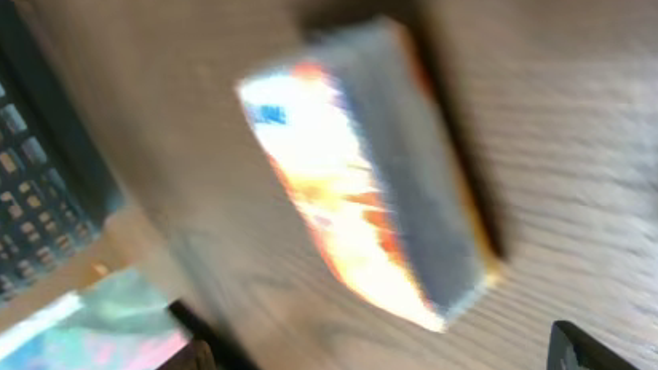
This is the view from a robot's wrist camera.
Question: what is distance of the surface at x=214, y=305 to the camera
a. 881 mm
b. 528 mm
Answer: b

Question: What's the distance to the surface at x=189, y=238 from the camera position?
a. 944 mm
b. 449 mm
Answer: b

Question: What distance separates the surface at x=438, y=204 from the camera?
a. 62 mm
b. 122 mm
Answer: b

